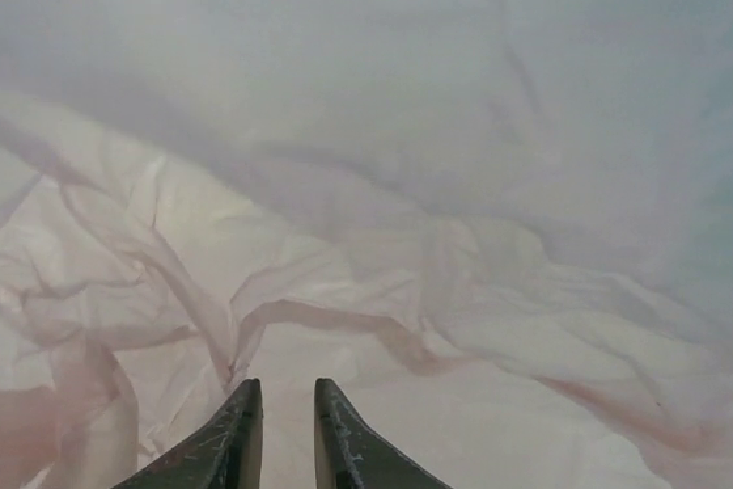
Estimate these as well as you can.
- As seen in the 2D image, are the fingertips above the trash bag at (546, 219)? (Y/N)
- N.
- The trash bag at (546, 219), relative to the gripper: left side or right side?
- Right.
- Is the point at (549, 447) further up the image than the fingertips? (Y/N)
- N.
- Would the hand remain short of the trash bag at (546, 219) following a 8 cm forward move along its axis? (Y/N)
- Y.
